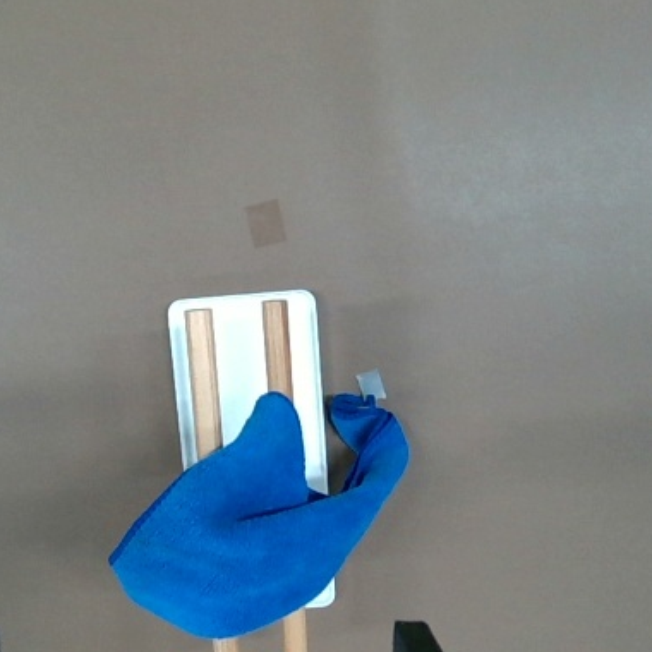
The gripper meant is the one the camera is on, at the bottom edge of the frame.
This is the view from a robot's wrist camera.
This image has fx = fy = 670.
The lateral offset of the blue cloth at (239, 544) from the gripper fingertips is 9 mm to the right.
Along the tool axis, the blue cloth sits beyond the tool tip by 182 mm.
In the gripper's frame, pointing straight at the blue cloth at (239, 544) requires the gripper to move down.
